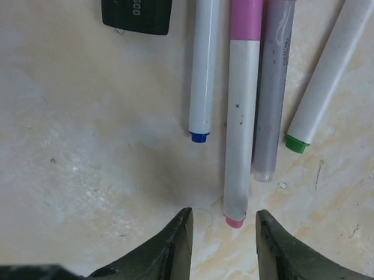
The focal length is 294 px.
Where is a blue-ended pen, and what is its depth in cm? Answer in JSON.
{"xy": [203, 67], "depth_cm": 12.0}
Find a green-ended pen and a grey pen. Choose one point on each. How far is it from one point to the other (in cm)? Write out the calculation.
Green-ended pen: pixel (329, 75), depth ~ 13.2 cm
Grey pen: pixel (273, 90), depth ~ 12.9 cm
Offset in the image plane ~ 2.7 cm
Depth offset = 13.2 - 12.9 = 0.3 cm
Distance = sqrt(offset in the image plane**2 + depth offset**2) = sqrt(2.7**2 + 0.3**2) = 2.7 cm
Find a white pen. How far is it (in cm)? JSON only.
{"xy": [237, 150], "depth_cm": 14.0}
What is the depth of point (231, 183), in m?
0.149
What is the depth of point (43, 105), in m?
0.120
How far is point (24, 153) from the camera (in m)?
0.127
